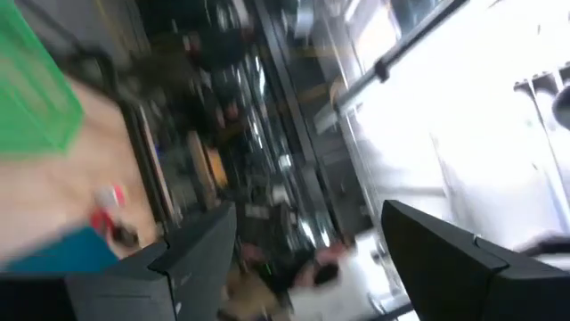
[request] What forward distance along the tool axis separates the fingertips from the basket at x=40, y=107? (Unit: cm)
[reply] about 27.5 cm
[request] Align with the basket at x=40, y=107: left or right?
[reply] left
